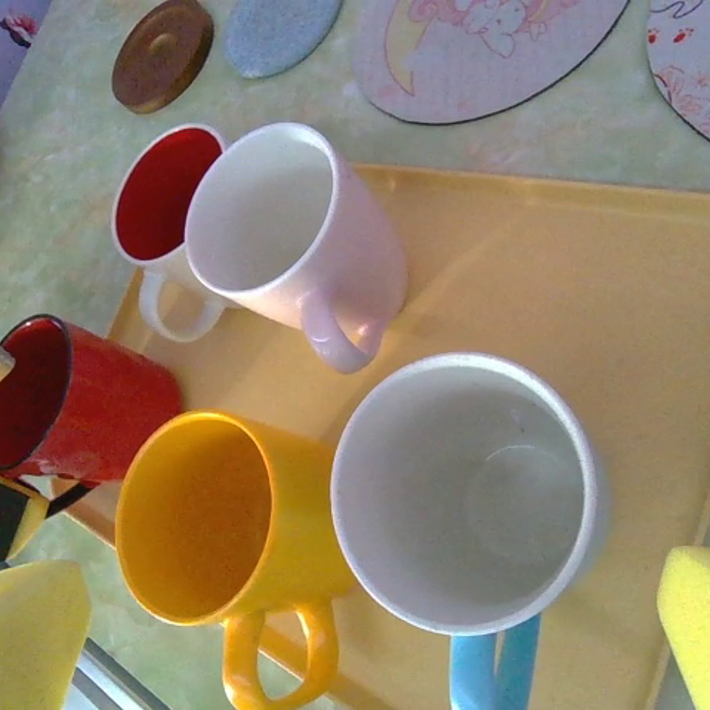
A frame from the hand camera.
**Panning a tight window horizontally from the blue-handled white mug toward the red cup: is that a pan to the right or left?**
left

**Suppose a bug flipped the camera feed horizontally. Would the blue-handled white mug then show up to the left or right of the red cup?**
left

